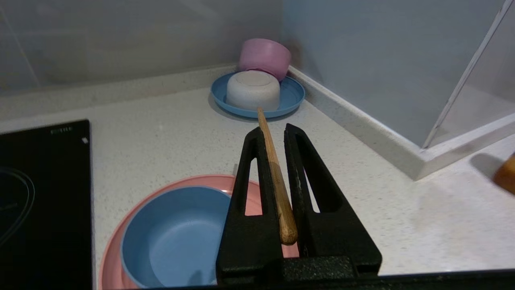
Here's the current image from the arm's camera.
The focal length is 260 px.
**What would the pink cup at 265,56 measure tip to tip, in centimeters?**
10 centimeters, roughly.

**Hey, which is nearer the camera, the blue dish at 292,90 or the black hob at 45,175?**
Closer: the black hob

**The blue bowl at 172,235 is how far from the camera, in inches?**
Around 11 inches.

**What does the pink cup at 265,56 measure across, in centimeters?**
Somewhere near 6 centimeters.

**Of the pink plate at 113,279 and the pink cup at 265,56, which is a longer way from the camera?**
The pink cup, by depth.

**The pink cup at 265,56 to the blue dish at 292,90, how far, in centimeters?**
They're about 10 centimeters apart.

